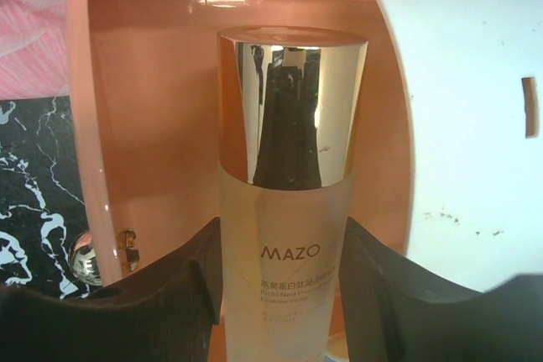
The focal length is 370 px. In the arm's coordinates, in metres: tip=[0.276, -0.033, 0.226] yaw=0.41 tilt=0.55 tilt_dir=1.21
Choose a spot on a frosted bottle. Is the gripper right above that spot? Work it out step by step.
Frosted bottle: pixel (291, 140)
Where the gripper would land: (283, 224)
Offset right in the picture ≈ -0.009 m, after correcting for the viewing angle (in raw pixels, the point is right of the landing spot)
Offset up in the picture ≈ 0.049 m
Picture right, in the arm's axes = (cos(yaw), sin(yaw)) = (cos(0.41), sin(0.41)) = (0.917, 0.399)
Picture up, in the arm's axes = (-sin(yaw), cos(yaw)) = (-0.399, 0.917)
Move = offset right · picture right + offset up · picture up = -0.009 · (0.917, 0.399) + 0.049 · (-0.399, 0.917) = (-0.028, 0.041) m
Goal = tip + move = (0.276, -0.033) + (-0.028, 0.041) = (0.248, 0.008) m
Length of the move = √((-0.028)² + 0.041²) = 0.050 m
Lined up (within 0.02 m)? 0.050 ≥ 0.02, so no
